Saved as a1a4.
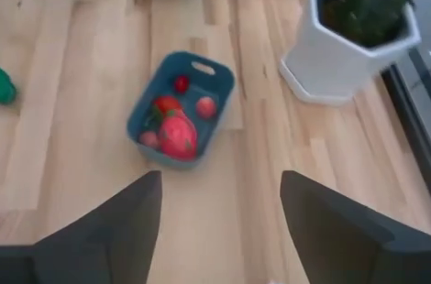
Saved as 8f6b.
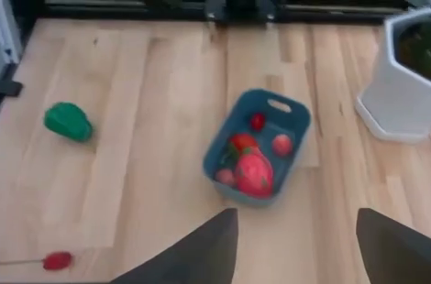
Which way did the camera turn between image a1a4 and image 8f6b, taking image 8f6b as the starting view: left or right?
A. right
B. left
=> A
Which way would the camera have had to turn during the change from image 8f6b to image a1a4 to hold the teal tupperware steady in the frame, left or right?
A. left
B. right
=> A
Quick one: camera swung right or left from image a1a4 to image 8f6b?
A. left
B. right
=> A
